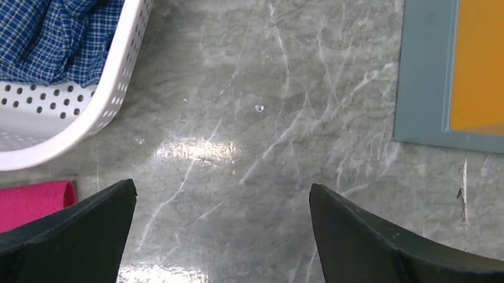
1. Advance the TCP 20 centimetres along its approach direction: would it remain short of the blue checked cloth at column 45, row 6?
No
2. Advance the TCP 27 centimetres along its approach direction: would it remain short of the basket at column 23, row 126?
No
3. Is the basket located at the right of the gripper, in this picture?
No
